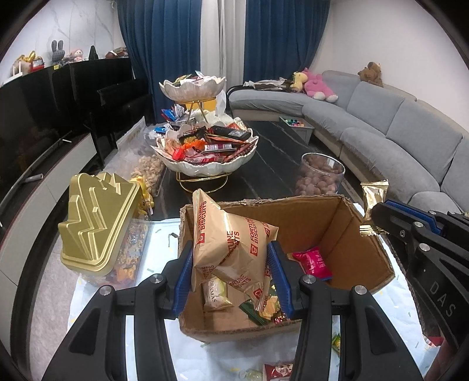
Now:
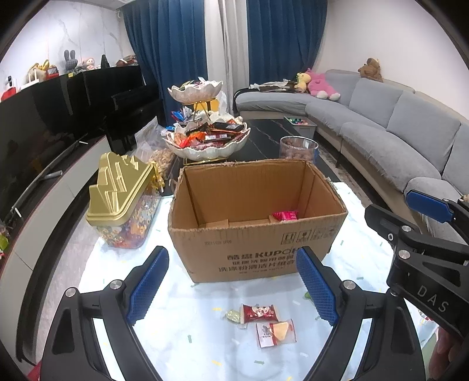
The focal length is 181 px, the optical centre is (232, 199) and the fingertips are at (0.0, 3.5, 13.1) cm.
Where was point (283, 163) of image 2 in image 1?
[315, 201]
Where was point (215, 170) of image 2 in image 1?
[230, 210]
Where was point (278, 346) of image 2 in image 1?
out of view
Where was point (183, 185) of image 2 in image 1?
[186, 239]
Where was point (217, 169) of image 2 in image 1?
[234, 209]
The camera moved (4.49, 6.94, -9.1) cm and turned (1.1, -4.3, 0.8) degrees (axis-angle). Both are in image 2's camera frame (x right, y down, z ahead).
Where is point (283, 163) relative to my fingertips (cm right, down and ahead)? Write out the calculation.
In image 1: (315, 201)
Lens distortion: too large to triangulate
Depth ≈ 31.6 cm
Right of the camera ≈ 9.2 cm
Down from the camera ≈ -6.4 cm
Offset = (right, down, depth) - fingertips = (9.2, -6.4, 31.6) - (0.0, 3.5, 13.1) = (9.2, -9.9, 18.5) cm
Between the fingers? no
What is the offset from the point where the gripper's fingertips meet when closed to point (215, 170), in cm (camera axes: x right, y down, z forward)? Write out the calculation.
In image 1: (230, 210)
Lens distortion: small
Corrected for the turn = (230, 210) rotated by (-1.1, 4.3, -0.8) degrees = (244, 213)
Disparity in y = 213 - 170 = 43 px
Pixels from centre = 213 - 199 = 14 px
Depth = (focal length × move down - pixels from centre × move ahead) / disparity = (181 × 6.94 - 14 × (-9.1)) / 43 = (1256.14 - (-127.4)) / 43 = 1383.54 / 43 = 32.2 cm
Right of the camera = (x - centre x) × depth / focal length = (215 - 232) × 32.2 / 181 = -3.0 cm
Down from the camera = (y - centre y) × depth / focal length = (170 - 199) × 32.2 / 181 = -5.2 cm
Offset = (right, down, depth) - fingertips = (-3.0, -5.2, 32.2) - (0.0, 3.5, 13.1) = (-3.0, -8.7, 19.1) cm
Between the fingers? no
